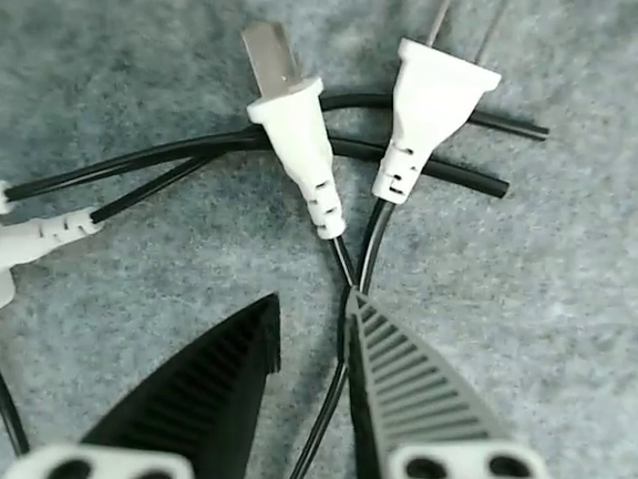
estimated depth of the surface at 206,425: 0.087m
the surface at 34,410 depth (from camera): 0.166m
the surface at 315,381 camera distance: 0.155m
